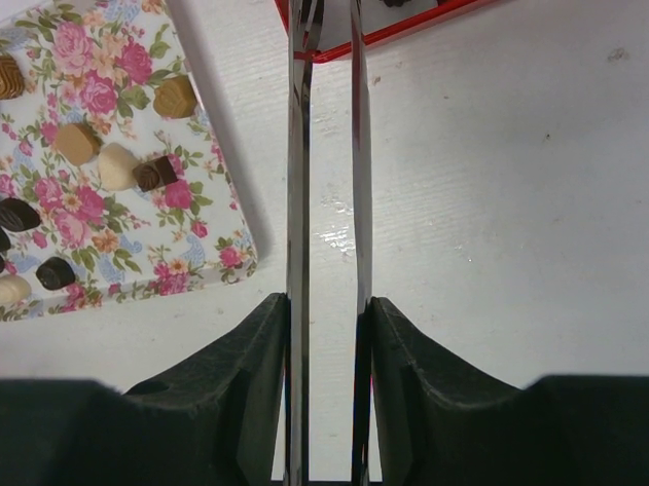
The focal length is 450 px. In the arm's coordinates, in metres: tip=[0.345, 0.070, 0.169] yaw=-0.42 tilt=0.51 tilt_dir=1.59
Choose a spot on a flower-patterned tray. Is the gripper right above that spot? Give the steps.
Flower-patterned tray: at (155, 244)
Going straight down, the gripper lands at: (387, 176)
Offset right in the picture ≈ -0.181 m
Offset up in the picture ≈ -0.065 m
Picture right, in the arm's axes = (cos(yaw), sin(yaw)) = (cos(-0.42), sin(-0.42)) = (0.913, -0.408)
Picture up, in the arm's axes = (-sin(yaw), cos(yaw)) = (0.408, 0.913)
Move = offset right * picture right + offset up * picture up = -0.181 * (0.913, -0.408) + (-0.065) * (0.408, 0.913) = (-0.192, 0.015) m
New position = tip + move = (0.345, 0.070) + (-0.192, 0.015) = (0.153, 0.085) m
Length of the move = sqrt((-0.192)^2 + 0.015^2) = 0.193 m
Lined up (within 0.02 m)? 0.193 >= 0.02, so no
